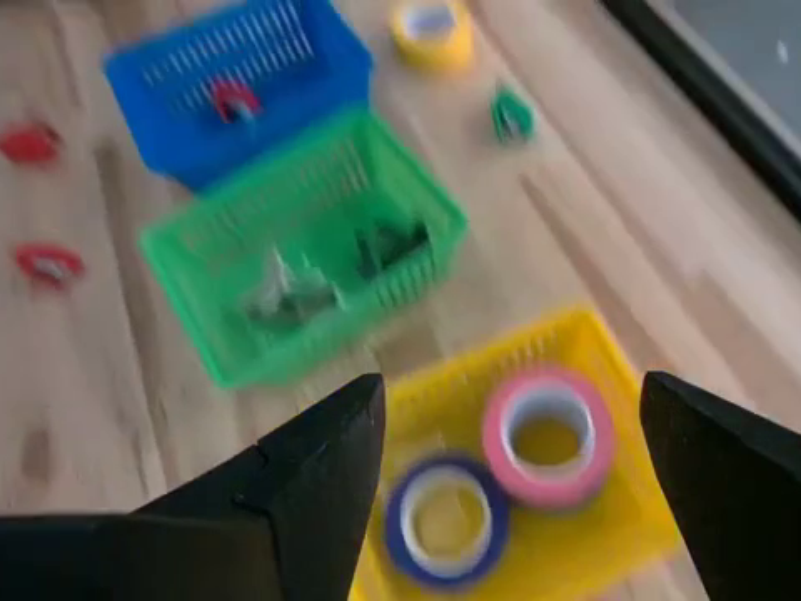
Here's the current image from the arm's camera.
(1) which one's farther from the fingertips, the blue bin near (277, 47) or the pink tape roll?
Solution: The blue bin.
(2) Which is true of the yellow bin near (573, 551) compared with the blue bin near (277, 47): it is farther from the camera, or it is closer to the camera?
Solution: Closer.
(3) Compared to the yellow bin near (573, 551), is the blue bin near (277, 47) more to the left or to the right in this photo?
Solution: Left.
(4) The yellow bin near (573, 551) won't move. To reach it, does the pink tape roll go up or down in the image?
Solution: Down.
